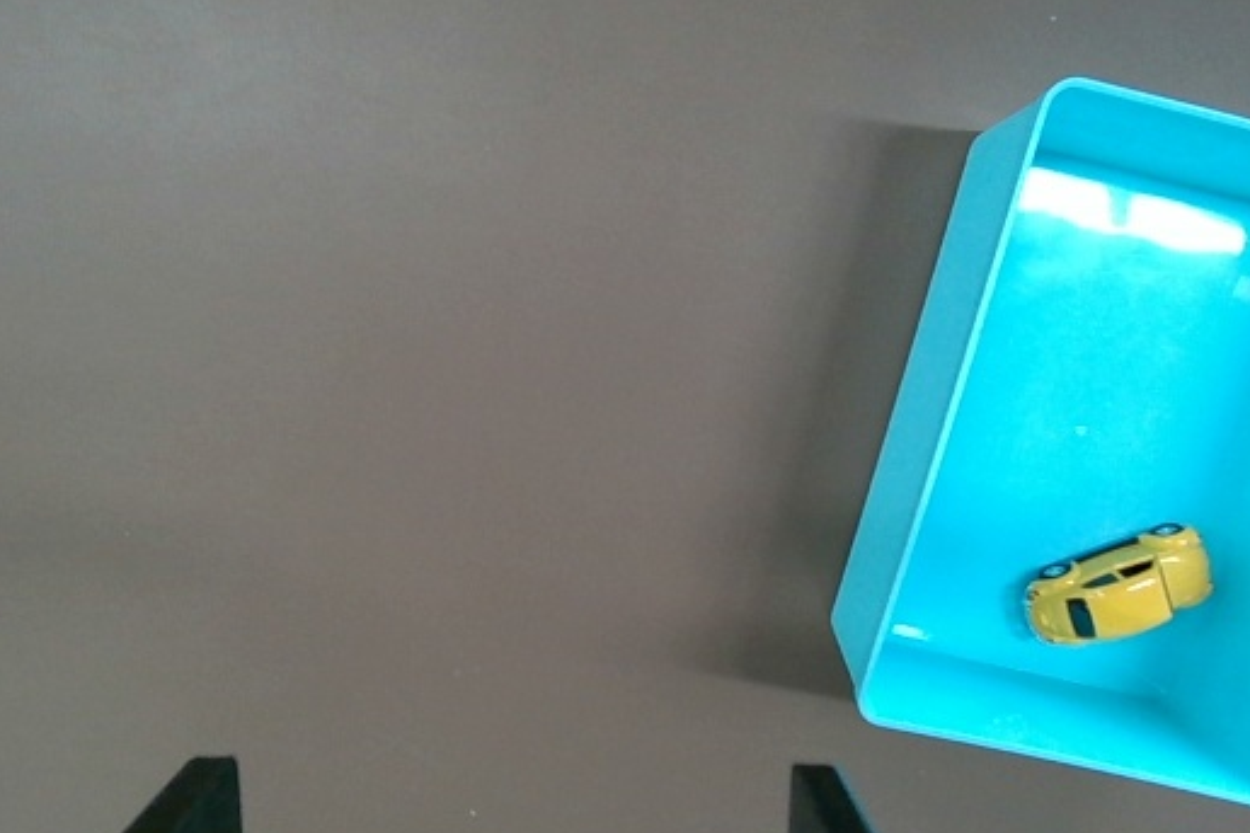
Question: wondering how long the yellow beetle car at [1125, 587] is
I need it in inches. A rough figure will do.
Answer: 4

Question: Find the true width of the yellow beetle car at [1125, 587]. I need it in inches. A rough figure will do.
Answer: 2

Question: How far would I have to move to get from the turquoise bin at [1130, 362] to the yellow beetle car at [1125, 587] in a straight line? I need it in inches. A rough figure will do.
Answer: 5

